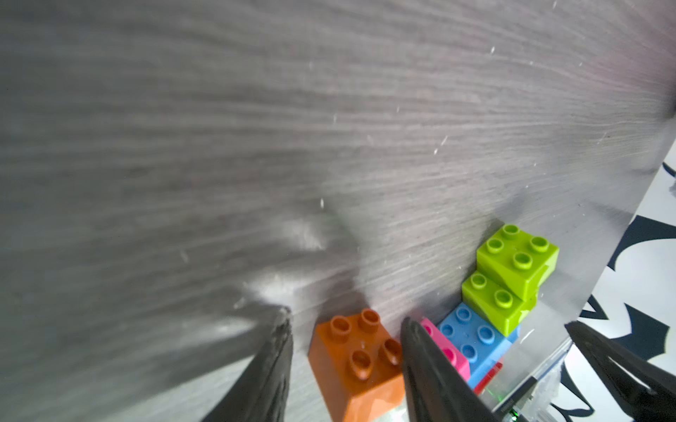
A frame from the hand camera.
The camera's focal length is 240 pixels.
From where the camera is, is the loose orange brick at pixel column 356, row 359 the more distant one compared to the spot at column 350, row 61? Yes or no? yes
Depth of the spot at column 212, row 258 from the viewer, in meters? around 0.070 meters
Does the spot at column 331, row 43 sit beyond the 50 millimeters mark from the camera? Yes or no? yes
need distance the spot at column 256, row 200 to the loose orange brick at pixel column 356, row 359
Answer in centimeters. around 6.7 centimeters
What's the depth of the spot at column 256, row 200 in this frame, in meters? around 0.070 meters
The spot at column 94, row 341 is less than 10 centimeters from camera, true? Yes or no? yes
